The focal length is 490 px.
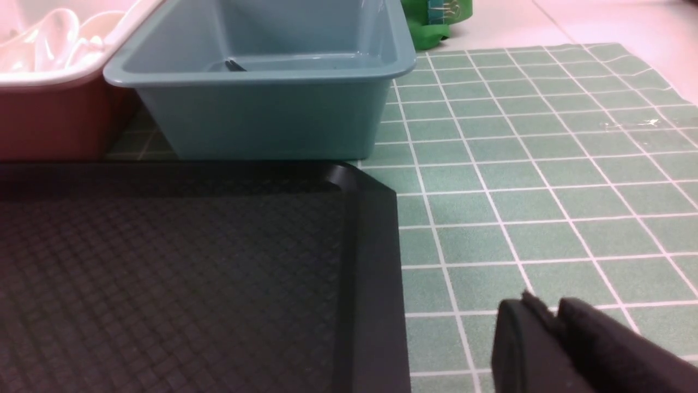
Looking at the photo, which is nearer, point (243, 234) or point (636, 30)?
point (243, 234)

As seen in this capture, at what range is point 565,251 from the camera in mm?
324

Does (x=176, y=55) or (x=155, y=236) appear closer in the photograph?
(x=155, y=236)

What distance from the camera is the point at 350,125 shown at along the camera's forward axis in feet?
1.278

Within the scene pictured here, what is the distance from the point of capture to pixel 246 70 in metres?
0.604

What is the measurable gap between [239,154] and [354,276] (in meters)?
0.173

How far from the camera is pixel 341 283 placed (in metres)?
0.304

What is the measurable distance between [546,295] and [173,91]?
0.282 m

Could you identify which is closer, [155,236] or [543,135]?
[155,236]

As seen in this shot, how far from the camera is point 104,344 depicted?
0.905ft

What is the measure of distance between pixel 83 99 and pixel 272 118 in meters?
0.153

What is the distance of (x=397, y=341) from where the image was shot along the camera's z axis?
0.251m

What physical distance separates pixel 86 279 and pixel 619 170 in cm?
39.6

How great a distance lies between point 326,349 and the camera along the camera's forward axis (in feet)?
0.871

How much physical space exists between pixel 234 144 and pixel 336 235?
127 millimetres

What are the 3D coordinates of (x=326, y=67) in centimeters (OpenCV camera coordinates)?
(-4.0, -16.6, 59.5)

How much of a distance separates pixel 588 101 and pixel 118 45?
43.0 cm

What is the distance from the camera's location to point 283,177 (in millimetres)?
397

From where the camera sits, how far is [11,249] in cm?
34.4

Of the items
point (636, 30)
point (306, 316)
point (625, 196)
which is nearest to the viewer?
point (306, 316)

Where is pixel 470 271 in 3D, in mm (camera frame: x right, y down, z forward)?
(71, 42, 314)

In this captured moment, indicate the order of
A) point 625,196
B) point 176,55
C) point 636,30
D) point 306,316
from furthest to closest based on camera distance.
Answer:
point 636,30 > point 176,55 > point 625,196 > point 306,316

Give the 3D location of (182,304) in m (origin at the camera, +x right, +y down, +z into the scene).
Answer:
(-0.105, 0.059, 0.296)
